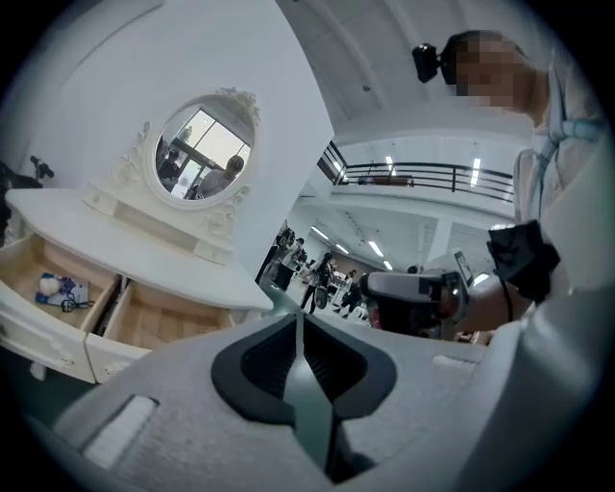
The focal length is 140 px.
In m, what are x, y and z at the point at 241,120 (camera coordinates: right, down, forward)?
(-0.344, -0.670, 0.606)

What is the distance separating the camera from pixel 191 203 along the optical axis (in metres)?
0.562

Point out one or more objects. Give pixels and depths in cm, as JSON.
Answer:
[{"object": "balcony railing", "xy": [432, 177], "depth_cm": 212.0}]

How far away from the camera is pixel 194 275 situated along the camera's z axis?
0.408m

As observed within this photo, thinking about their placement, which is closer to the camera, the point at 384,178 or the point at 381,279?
the point at 381,279

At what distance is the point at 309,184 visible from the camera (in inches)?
110.75

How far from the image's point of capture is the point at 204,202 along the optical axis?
598 millimetres

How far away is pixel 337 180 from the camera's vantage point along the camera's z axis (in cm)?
338.3

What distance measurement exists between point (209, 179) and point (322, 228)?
4591 millimetres

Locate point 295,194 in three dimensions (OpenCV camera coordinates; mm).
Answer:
(-71, -355, 1000)

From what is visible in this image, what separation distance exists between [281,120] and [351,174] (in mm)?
3272

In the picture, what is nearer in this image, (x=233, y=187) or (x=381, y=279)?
(x=381, y=279)

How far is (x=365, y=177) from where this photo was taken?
303.8 cm

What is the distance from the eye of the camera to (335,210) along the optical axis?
4062 millimetres

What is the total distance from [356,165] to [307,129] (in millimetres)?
2995

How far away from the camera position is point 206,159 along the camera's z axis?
582 millimetres

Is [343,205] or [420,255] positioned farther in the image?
[420,255]

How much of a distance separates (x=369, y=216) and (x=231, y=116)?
3.271 meters
